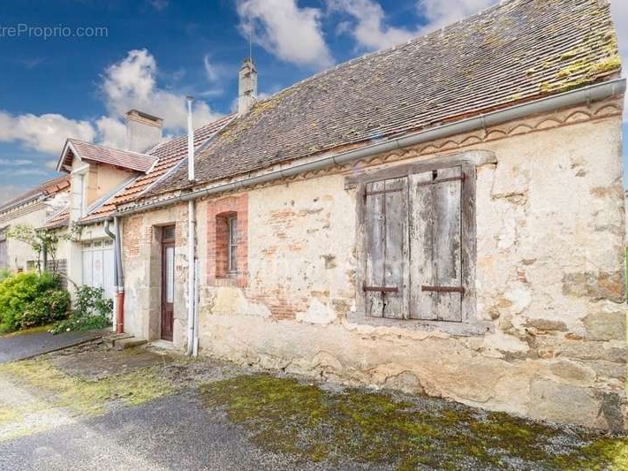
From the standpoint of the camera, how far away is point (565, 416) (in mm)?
3917

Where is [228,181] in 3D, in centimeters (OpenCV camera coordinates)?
(-159, -100, 690)

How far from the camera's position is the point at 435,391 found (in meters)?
4.76

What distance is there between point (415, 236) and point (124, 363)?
6.02m

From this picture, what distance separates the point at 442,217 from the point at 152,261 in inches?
271

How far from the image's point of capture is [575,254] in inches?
154

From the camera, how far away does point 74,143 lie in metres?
10.8

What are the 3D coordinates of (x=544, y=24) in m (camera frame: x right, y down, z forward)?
(3.63, -3.33, 5.97)

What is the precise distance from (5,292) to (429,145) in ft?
41.5

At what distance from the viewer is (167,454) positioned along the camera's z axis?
3.61 meters

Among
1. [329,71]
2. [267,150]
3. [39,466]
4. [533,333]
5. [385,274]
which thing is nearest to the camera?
[39,466]

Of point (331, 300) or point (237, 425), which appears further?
point (331, 300)

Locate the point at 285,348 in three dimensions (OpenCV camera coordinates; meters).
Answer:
(-0.48, 1.89, 6.25)

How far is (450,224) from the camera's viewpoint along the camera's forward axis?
185 inches

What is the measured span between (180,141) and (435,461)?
1157cm

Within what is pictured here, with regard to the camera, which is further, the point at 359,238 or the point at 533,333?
the point at 359,238

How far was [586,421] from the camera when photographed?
12.5 feet

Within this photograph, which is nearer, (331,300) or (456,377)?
(456,377)

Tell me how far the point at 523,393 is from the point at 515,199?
2.15 metres

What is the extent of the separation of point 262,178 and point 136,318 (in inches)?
212

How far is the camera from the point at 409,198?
5032 mm

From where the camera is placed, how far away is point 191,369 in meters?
6.65

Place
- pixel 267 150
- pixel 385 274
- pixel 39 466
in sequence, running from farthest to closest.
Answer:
pixel 267 150 > pixel 385 274 > pixel 39 466
